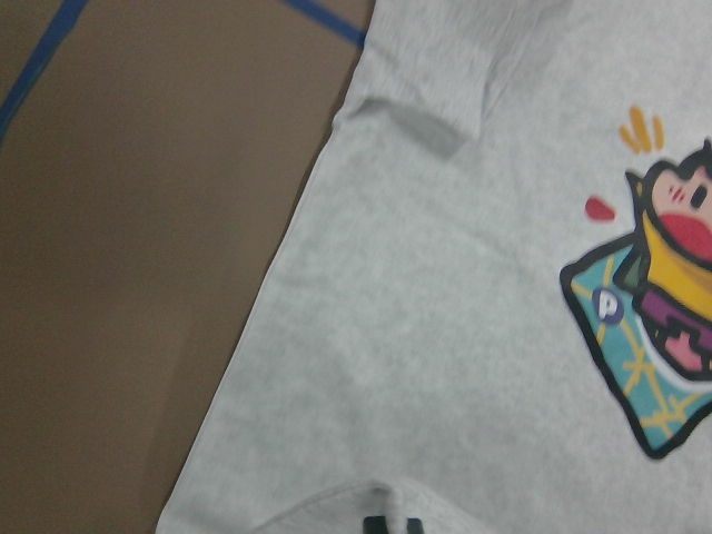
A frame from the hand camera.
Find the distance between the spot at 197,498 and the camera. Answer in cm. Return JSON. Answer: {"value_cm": 25.4}
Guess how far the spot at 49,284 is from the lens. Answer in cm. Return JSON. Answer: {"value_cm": 24.5}
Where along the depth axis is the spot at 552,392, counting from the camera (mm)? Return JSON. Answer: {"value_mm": 316}
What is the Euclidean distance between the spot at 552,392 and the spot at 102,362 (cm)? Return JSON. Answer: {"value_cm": 25.2}
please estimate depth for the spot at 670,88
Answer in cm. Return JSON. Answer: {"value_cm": 36.2}
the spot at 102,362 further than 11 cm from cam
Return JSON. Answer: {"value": true}
